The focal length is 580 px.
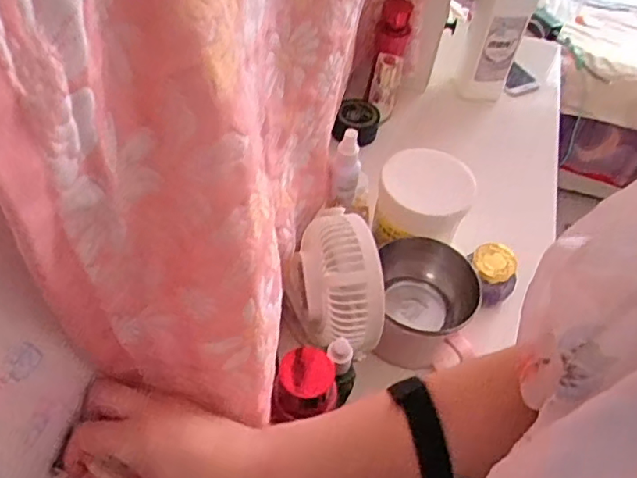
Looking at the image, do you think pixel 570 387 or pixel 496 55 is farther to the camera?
pixel 496 55

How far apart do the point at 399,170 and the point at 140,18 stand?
0.572 m

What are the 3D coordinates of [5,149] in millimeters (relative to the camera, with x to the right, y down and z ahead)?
(-104, -30, 191)

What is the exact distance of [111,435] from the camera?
0.370 metres

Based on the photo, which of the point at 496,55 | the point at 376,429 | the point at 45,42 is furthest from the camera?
the point at 496,55

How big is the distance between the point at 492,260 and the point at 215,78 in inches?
20.89

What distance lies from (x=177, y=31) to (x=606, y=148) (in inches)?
62.98

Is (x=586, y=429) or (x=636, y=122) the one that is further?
(x=636, y=122)

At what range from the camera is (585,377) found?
275mm

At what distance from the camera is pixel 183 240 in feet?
1.122

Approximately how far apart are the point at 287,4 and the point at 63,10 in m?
0.308

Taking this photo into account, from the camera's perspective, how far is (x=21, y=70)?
190 millimetres

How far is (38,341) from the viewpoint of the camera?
32.0 cm

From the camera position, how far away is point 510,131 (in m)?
1.079

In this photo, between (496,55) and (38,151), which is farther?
(496,55)

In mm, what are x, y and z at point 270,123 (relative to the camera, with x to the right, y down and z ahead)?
(-45, -108, 542)

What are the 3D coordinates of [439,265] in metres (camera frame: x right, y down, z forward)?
(0.147, 0.033, 0.706)

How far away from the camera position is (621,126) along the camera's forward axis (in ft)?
5.145

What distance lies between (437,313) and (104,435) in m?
0.458

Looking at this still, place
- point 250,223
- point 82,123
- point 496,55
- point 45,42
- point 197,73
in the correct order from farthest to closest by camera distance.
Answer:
point 496,55, point 250,223, point 197,73, point 82,123, point 45,42

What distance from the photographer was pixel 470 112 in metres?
1.022

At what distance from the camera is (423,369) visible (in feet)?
2.282

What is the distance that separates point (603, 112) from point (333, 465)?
143.7 centimetres
